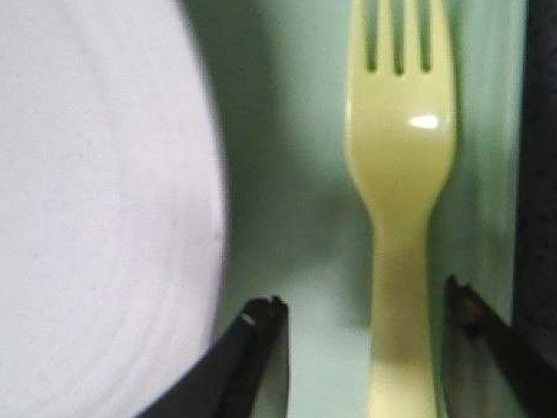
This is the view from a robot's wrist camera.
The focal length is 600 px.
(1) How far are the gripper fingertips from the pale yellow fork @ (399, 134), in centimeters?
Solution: 4.7 cm
